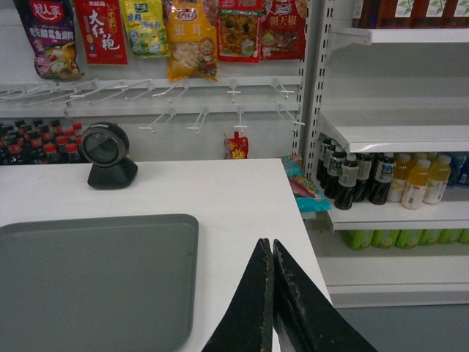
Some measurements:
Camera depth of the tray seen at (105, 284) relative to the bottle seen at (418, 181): closer.
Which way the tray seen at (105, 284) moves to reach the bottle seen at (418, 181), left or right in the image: right.
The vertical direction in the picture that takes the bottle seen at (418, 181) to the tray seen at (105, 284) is down.
